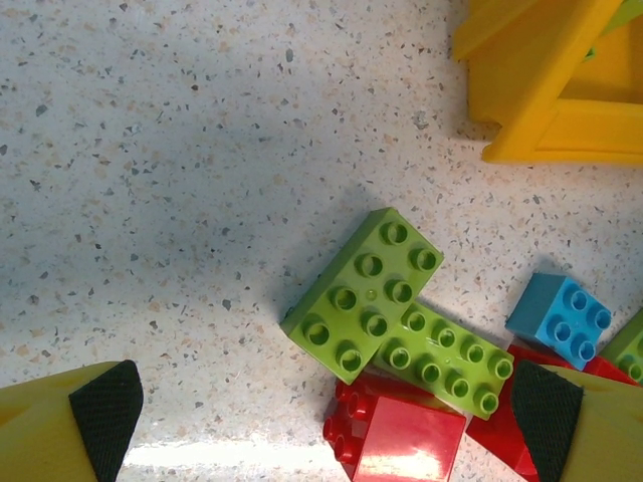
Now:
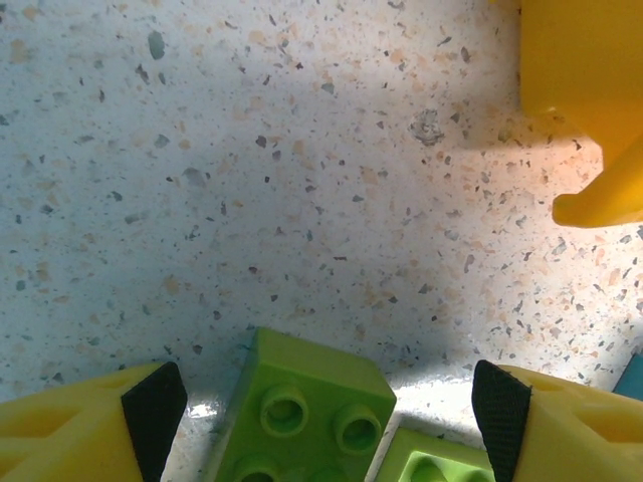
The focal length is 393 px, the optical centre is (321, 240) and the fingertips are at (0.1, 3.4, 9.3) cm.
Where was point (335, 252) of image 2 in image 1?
[367, 177]
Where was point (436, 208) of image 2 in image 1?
[422, 163]
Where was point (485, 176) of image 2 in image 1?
[449, 151]
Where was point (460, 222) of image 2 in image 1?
[435, 173]
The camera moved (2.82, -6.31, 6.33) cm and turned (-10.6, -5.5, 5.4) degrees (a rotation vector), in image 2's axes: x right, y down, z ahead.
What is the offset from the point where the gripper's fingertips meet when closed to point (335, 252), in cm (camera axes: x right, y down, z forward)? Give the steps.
In image 1: (367, 177)
Lens distortion: small
With the camera's turn undone = (367, 177) rotated by (10.6, 5.5, -5.4) degrees = (399, 91)
Parallax in y = 91 - 252 = -161 px
Pixels from centre = 91 - 240 = -149 px
Depth = (focal length · move down - pixels from centre · move ahead) / parallax = (393 · (-6.31) - (-149) · 6.33) / (-161) = (-2479.83 - (-943.17)) / (-161) = -1536.66 / (-161) = 9.5 cm
Right of the camera = (x - centre x) · depth / focal length = (335 - 321) · 9.5 / 393 = 0.3 cm
Down from the camera = (y - centre y) · depth / focal length = (252 - 240) · 9.5 / 393 = 0.3 cm
Offset = (right, down, depth) - fingertips = (0.3, 0.3, 9.5) - (0.1, 3.4, 9.3) = (0.2, -3.1, 0.2) cm
Would closing now pinch that exact spot? no
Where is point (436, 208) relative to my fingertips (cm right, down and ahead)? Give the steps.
In image 1: (422, 163)
Lens distortion: small
With the camera's turn undone = (422, 163) rotated by (10.6, 5.5, -5.4) degrees = (459, 68)
Parallax in y = 68 - 208 = -140 px
Pixels from centre = 68 - 240 = -172 px
Depth = (focal length · move down - pixels from centre · move ahead) / parallax = (393 · (-6.31) - (-172) · 6.33) / (-140) = (-2479.83 - (-1088.76)) / (-140) = -1391.07 / (-140) = 9.9 cm
Right of the camera = (x - centre x) · depth / focal length = (436 - 321) · 9.9 / 393 = 2.9 cm
Down from the camera = (y - centre y) · depth / focal length = (208 - 240) · 9.9 / 393 = -0.8 cm
Offset = (right, down, depth) - fingertips = (2.9, -0.8, 9.9) - (0.1, 3.4, 9.3) = (2.8, -4.2, 0.6) cm
Would closing now pinch that exact spot? no
